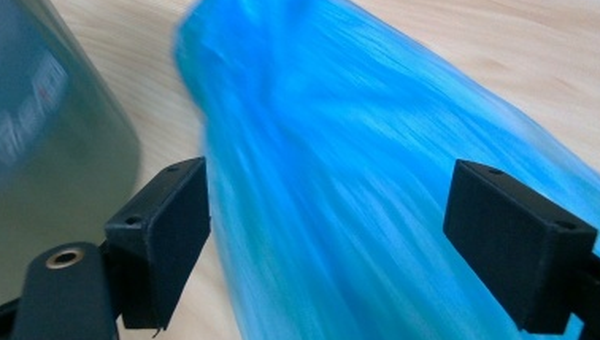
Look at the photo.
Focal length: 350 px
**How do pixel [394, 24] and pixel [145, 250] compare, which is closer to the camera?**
pixel [145, 250]

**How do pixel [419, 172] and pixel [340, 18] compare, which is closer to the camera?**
pixel [419, 172]

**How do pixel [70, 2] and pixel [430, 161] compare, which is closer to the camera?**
pixel [430, 161]

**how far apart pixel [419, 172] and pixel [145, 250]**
about 15.1 centimeters

